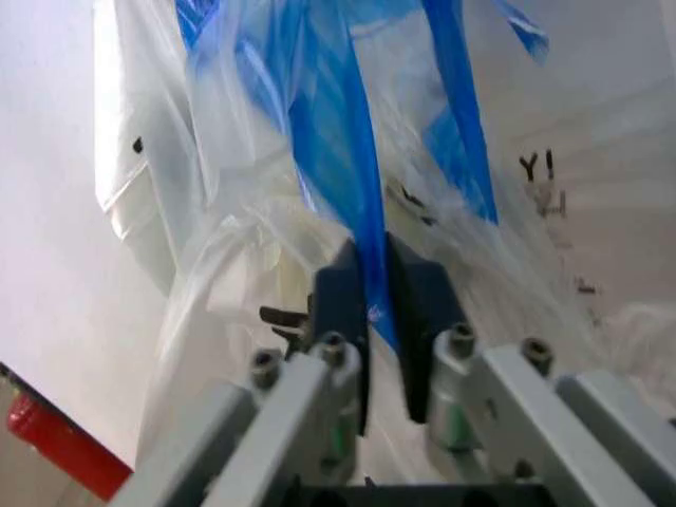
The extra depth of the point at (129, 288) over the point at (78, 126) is 9.7 centimeters.
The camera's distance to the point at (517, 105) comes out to 17.5 centimeters.
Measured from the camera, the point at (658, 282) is 18.1 centimeters away.
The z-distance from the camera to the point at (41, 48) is 29.4 centimeters.
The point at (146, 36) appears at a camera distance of 21.8 centimeters.
